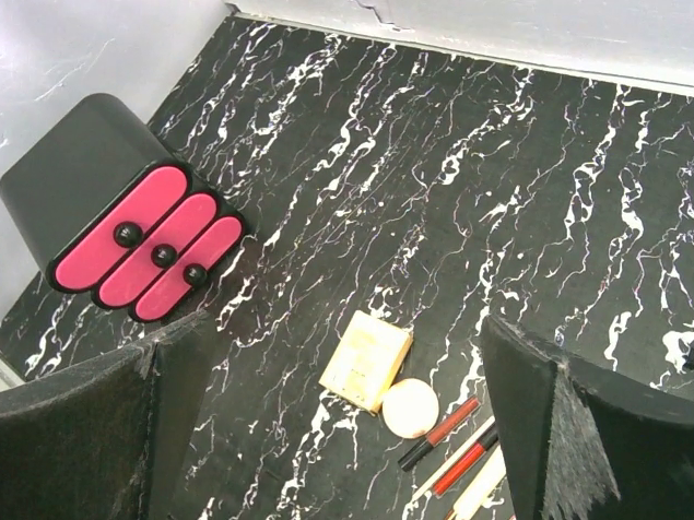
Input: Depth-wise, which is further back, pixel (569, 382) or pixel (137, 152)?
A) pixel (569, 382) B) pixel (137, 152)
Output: B
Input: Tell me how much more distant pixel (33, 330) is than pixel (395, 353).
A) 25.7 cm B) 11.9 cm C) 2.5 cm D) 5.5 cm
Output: A
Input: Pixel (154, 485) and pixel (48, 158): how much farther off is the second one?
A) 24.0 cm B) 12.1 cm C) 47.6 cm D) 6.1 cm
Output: C
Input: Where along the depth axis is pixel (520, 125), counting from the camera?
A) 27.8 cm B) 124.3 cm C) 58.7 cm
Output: C
